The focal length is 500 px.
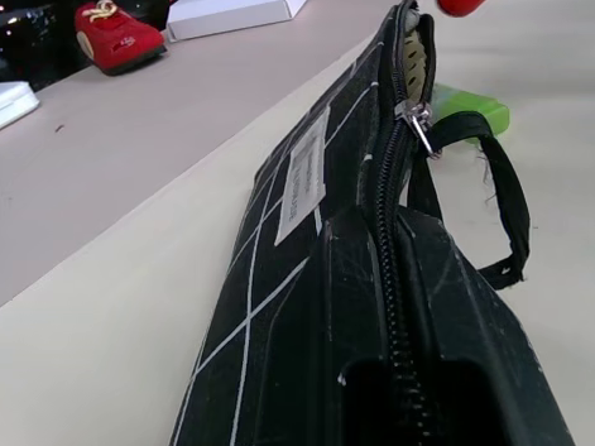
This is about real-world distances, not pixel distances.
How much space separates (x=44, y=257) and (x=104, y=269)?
0.060 metres

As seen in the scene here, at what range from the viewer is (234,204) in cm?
30.7

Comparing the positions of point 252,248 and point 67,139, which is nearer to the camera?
point 252,248

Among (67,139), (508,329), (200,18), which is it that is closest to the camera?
(508,329)

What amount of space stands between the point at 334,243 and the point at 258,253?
0.095 meters

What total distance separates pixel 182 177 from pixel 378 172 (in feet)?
0.897

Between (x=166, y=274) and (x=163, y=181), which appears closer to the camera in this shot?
(x=166, y=274)

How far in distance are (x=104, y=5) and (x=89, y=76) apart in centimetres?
9.6

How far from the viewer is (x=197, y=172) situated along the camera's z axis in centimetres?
35.3

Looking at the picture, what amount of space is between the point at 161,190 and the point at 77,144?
177 millimetres

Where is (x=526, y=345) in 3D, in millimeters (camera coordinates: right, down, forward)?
(31, 16, 65)

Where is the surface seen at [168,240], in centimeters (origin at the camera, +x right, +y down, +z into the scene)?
(-7.3, 1.0, 29.5)

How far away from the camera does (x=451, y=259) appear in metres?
0.072

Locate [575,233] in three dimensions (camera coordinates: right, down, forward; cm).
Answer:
(11.8, 0.4, 20.2)

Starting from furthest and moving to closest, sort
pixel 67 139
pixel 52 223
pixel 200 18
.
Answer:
pixel 200 18, pixel 67 139, pixel 52 223

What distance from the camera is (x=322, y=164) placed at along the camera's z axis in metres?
0.134

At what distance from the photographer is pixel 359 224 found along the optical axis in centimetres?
8.1

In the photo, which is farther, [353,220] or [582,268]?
[582,268]

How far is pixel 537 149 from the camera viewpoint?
0.254 m

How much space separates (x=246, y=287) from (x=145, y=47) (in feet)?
1.804

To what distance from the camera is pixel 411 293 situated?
0.067m

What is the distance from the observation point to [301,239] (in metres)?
0.126

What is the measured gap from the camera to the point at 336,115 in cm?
15.1
